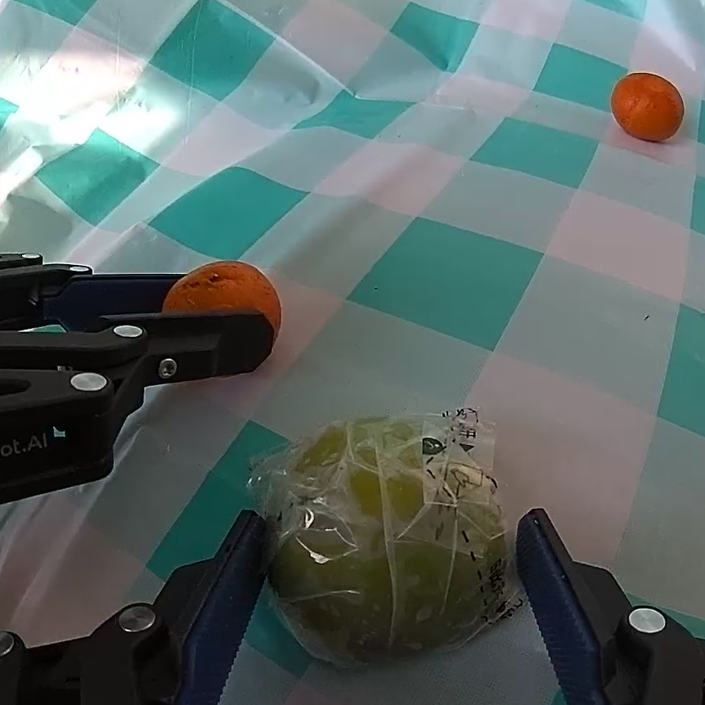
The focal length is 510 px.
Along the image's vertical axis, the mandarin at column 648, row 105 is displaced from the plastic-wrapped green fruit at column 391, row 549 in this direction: up.
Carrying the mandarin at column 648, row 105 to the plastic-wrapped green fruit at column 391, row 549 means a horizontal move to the left in the frame.
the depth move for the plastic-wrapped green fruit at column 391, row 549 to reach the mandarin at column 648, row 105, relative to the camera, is farther
